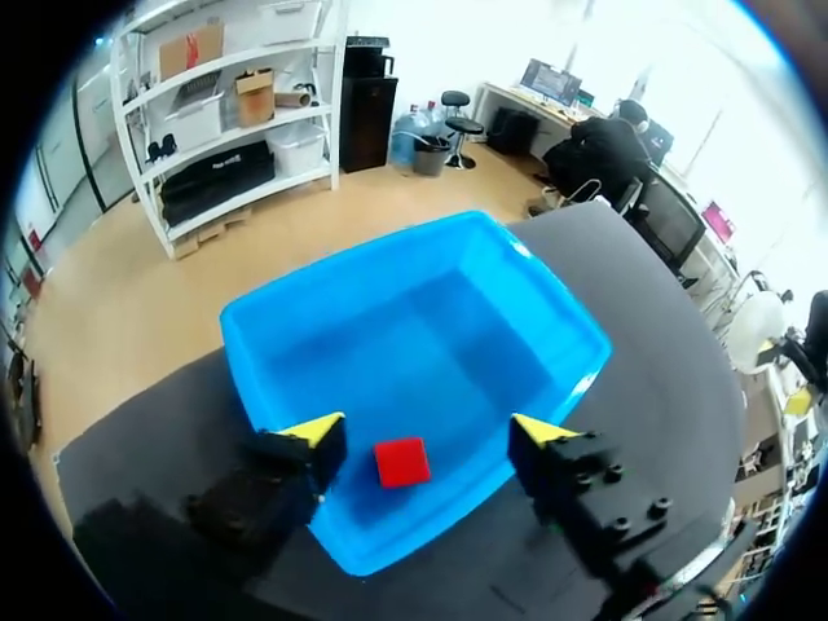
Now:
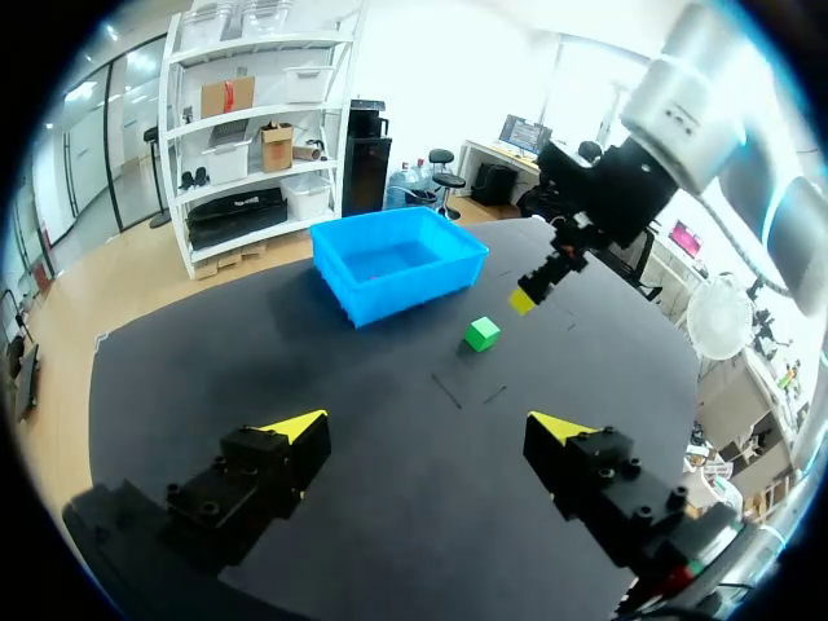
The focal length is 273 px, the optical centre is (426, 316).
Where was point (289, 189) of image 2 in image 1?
[275, 142]
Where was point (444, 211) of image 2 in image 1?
[457, 159]
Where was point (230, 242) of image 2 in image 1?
[210, 212]
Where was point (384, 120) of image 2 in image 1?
[389, 58]
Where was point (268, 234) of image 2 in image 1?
[253, 197]
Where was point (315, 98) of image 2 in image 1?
[300, 36]
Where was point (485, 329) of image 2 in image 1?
hidden
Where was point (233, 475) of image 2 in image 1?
on the gripper
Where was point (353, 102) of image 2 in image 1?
[350, 39]
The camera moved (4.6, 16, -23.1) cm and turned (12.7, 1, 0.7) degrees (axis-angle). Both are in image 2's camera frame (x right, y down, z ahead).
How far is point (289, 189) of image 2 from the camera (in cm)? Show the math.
Match in image 1: (275, 142)
Lens distortion: too large to triangulate
Estimated depth ≈ 151.6 cm
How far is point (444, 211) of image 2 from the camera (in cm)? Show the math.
Match in image 1: (457, 159)
Lens distortion: too large to triangulate
Estimated depth ≈ 241.8 cm
